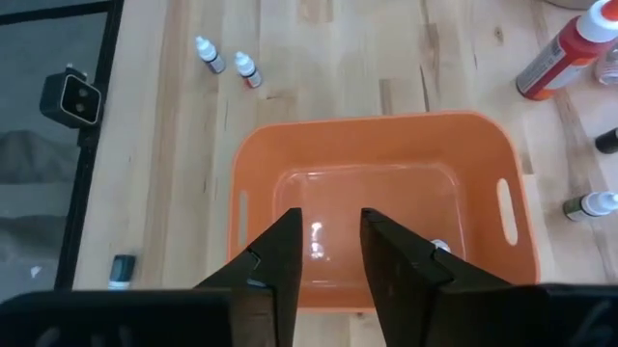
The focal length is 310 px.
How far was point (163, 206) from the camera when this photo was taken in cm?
32.5

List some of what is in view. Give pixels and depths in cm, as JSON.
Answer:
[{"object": "orange tray", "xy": [386, 144], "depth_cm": 26.9}]

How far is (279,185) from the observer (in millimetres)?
310

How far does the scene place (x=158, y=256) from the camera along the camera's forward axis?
12.24 inches

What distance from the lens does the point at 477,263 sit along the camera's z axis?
253 mm

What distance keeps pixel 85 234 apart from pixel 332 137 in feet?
0.918

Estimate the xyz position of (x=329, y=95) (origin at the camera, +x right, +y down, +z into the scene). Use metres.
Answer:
(0.024, -0.081, 0.335)

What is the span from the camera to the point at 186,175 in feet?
1.085

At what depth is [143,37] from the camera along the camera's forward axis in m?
0.391

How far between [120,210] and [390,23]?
0.357 meters

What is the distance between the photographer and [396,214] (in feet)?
0.949

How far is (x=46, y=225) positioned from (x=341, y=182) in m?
1.166

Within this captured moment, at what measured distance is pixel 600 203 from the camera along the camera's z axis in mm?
237

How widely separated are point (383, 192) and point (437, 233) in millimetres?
60

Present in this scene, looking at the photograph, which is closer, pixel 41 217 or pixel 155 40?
pixel 155 40

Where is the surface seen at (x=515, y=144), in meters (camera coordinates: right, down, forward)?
(0.197, -0.027, 0.296)

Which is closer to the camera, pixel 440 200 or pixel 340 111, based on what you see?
pixel 440 200

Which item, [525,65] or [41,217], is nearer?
[525,65]
